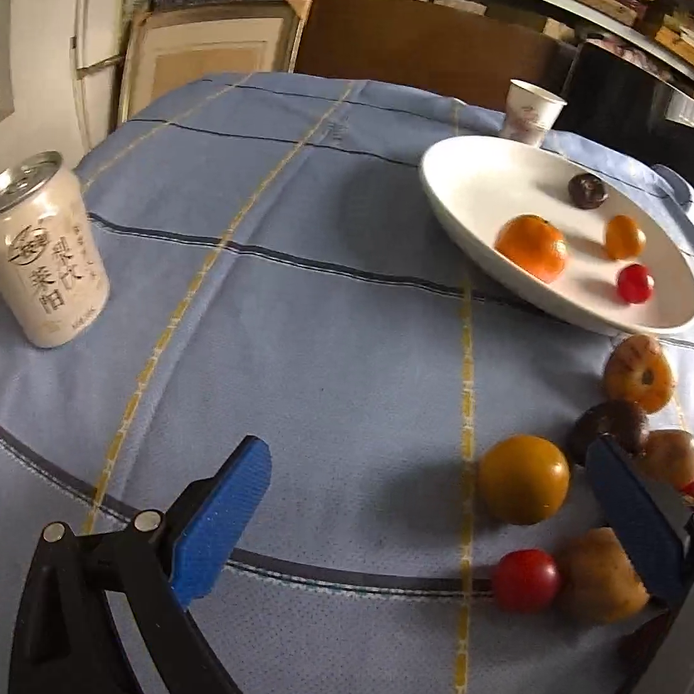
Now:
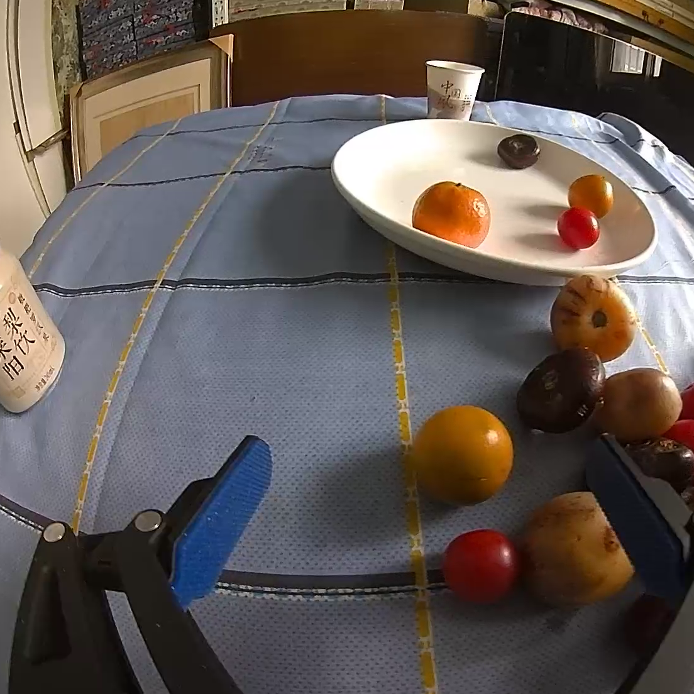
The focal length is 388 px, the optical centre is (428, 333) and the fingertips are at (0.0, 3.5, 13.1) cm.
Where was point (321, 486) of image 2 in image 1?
[384, 488]
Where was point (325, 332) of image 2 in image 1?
[397, 334]
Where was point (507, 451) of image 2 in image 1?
[565, 482]
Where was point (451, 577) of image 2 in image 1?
[499, 588]
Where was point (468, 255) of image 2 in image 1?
[542, 290]
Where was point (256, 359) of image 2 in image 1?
[324, 347]
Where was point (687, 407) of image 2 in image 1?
out of view
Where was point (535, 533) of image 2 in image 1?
[578, 558]
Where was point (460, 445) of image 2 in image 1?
[532, 471]
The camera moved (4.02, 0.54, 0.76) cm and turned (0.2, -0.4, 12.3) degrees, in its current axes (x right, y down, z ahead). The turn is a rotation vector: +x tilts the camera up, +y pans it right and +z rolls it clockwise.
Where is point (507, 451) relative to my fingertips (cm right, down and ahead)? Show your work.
Match in image 1: (565, 482)
Lens distortion: too large to triangulate
Depth by eye ≈ 13.4 cm
Right of the camera ≈ 2.9 cm
Down from the camera ≈ 4.3 cm
Offset = (right, down, depth) - fingertips = (2.9, 4.3, 13.4) - (0.0, 3.5, 13.1) = (2.9, 0.8, 0.3) cm
Between the fingers? maybe
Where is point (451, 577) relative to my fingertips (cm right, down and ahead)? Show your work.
Match in image 1: (499, 588)
Lens distortion: too large to triangulate
Depth by eye ≈ 11.2 cm
Right of the camera ≈ 0.8 cm
Down from the camera ≈ 8.3 cm
Offset = (right, down, depth) - fingertips = (0.8, 8.3, 11.2) - (0.0, 3.5, 13.1) = (0.8, 4.8, -1.9) cm
Between the fingers? no
